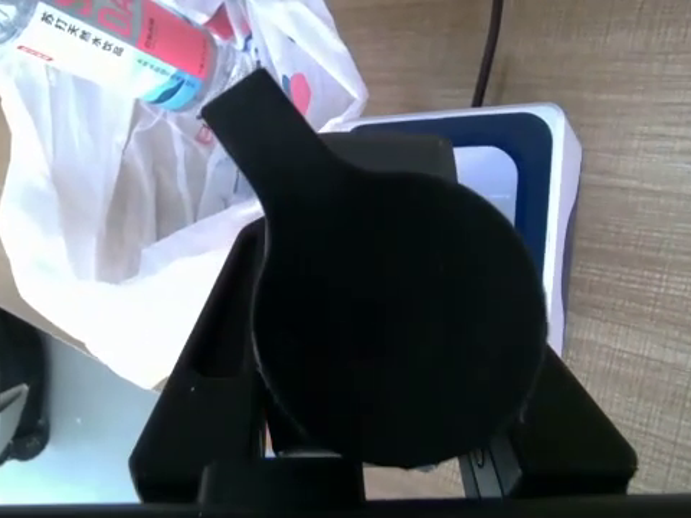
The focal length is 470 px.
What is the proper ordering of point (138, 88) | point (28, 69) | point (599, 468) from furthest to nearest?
point (28, 69) → point (138, 88) → point (599, 468)

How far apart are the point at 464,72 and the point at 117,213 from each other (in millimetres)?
296

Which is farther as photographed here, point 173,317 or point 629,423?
point 173,317

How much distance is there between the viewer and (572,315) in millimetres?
226

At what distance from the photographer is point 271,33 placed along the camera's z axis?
26.8cm

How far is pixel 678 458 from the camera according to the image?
0.20 m

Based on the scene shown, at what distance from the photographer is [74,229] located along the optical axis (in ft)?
1.24

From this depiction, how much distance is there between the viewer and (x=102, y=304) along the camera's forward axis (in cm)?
29.3

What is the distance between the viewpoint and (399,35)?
0.28 meters

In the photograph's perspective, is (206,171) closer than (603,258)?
No

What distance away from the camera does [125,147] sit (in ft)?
1.25

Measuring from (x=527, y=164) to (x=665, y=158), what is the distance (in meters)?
0.08

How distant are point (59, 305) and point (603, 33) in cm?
35.5

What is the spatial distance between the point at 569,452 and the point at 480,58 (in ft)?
0.74

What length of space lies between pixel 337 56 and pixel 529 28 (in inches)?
3.99

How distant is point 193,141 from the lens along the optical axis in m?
0.35

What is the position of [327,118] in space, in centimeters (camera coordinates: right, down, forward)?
(-0.9, -7.0, 23.1)

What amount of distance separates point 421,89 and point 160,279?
0.19 m

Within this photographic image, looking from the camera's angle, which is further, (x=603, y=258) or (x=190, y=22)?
(x=190, y=22)

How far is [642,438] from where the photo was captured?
21.1 cm

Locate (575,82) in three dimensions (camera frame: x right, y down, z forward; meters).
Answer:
(0.108, -0.084, 0.231)

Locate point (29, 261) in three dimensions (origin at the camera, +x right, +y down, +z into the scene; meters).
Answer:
(-0.242, 0.001, 0.337)

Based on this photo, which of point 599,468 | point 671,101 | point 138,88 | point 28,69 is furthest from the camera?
point 28,69
